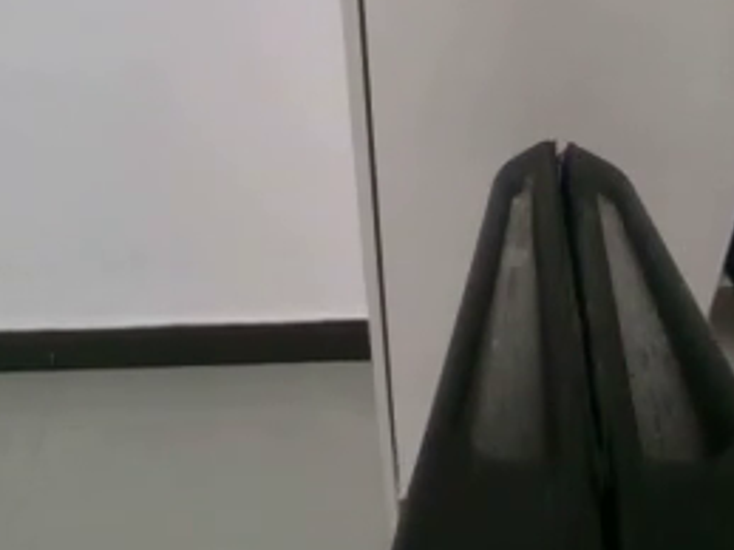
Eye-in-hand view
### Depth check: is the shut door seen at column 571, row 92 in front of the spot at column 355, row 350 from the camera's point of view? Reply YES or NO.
YES.

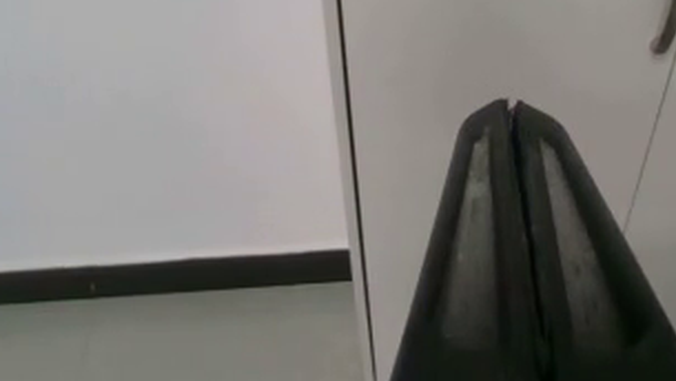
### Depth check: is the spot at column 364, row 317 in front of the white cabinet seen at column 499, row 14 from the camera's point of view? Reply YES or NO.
NO.

